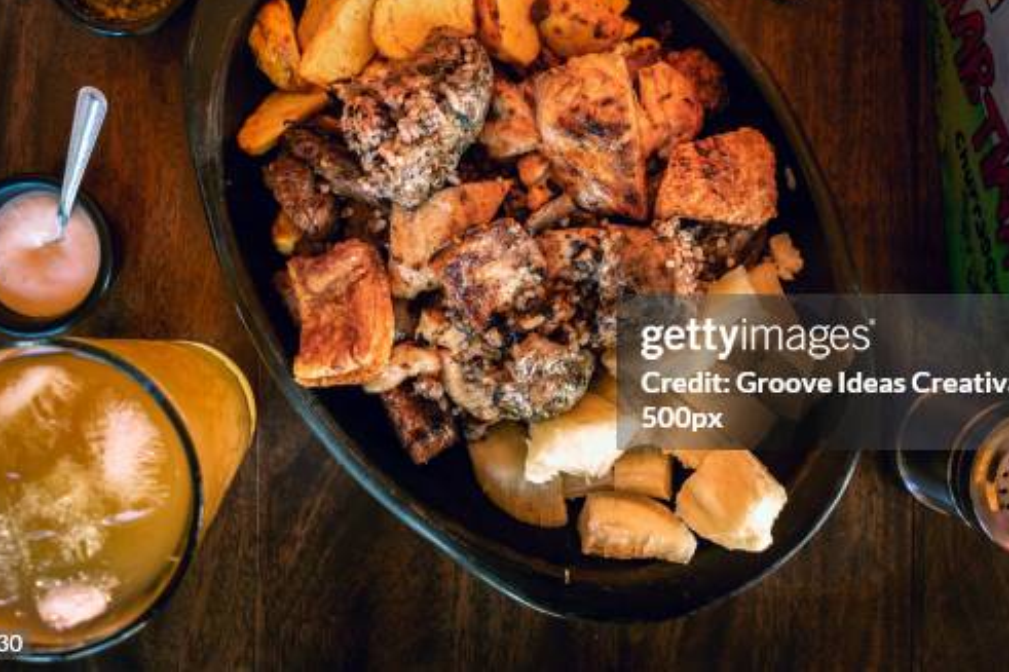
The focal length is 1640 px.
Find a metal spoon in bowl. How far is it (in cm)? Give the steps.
Pixel: (79, 153)
Edge pixels: (56, 241), (95, 89)
Apparent size = √((95 - 56)² + (241 - 89)²) = 157 px
Real size ≈ 6.9 cm
Distance from the camera = focal length × real size / apparent size = 1640 × 6.9 / 157 = 72.1 cm
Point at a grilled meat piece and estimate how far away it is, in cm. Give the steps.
Pixel: (418, 118)
Edge pixels: (366, 188), (475, 40)
Apparent size = √((475 - 366)² + (188 - 40)²) = 184 px
Real size ≈ 7.6 cm
Distance from the camera = focal length × real size / apparent size = 1640 × 7.6 / 184 = 67.7 cm
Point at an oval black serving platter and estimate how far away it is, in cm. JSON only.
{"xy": [358, 414], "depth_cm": 71.8}
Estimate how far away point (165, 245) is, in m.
0.776
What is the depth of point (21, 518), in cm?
66.9
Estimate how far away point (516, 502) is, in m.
0.722
